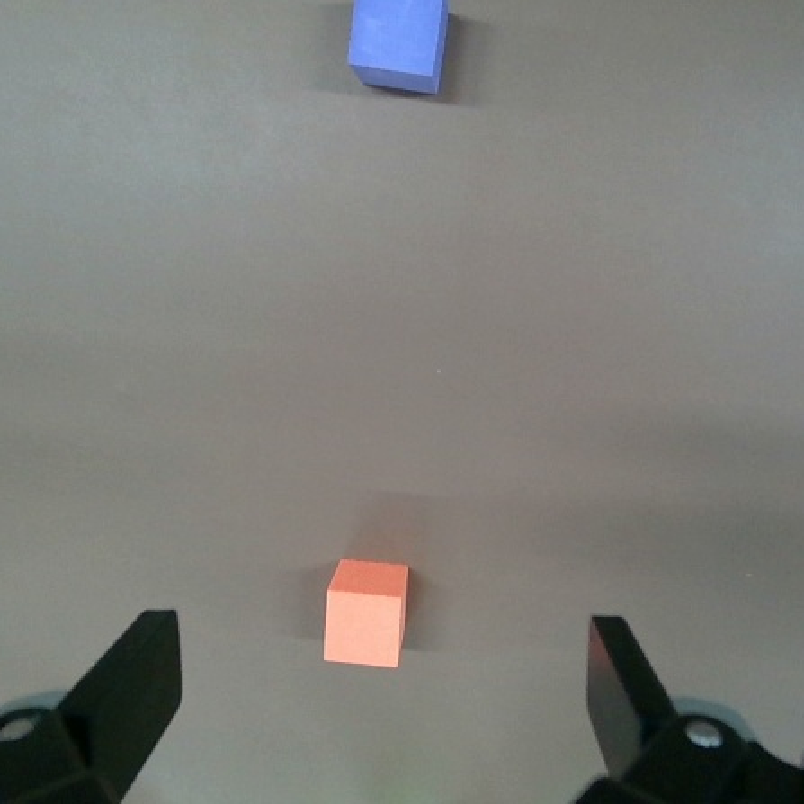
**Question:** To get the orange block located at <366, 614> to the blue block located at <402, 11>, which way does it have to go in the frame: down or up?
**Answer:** up

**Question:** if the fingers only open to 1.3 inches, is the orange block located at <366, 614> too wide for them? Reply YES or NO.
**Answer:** YES

